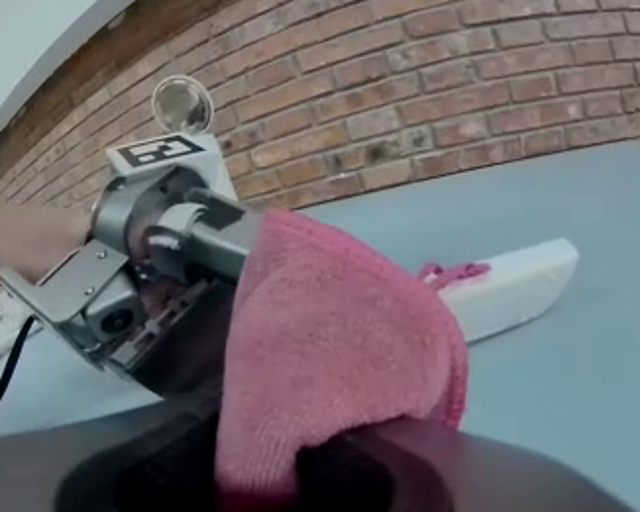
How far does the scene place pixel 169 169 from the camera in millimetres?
157

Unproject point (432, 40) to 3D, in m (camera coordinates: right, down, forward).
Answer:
(0.244, -0.429, 0.519)

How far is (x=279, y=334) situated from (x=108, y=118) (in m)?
0.941

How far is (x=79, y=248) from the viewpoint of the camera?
0.460 feet

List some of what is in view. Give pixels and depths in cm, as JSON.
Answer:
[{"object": "cloth", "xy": [336, 324], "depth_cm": 9.0}]

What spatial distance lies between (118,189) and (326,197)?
56.0cm

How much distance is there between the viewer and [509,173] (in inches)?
19.93

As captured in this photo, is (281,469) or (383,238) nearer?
(281,469)

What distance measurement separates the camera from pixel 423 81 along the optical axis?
0.554 metres

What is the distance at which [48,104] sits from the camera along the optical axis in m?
0.683

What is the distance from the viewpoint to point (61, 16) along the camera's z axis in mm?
450

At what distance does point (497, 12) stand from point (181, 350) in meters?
0.777

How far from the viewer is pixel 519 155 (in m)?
0.576

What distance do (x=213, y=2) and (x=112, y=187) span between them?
2.258ft

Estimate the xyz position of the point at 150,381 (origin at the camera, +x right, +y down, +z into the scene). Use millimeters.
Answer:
(-99, 78, 153)

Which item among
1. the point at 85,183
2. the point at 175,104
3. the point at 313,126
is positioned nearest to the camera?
the point at 175,104

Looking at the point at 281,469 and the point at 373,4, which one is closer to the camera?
the point at 281,469

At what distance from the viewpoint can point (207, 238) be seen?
0.135m
